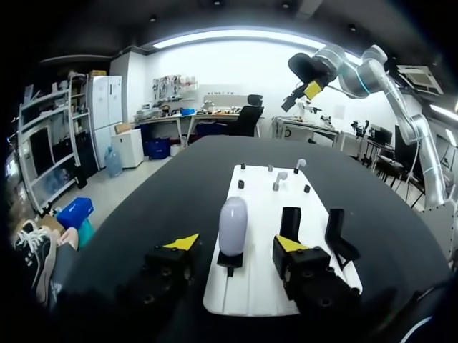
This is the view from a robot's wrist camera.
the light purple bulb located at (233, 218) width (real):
0.9 inches
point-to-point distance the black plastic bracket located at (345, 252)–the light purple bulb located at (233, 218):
4.8 inches
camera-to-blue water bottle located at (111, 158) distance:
68.5 inches
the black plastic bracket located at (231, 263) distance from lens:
4.3 inches
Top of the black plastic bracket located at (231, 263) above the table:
1.2 inches
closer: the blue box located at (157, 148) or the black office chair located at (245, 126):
the black office chair
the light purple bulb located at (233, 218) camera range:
4.5 inches
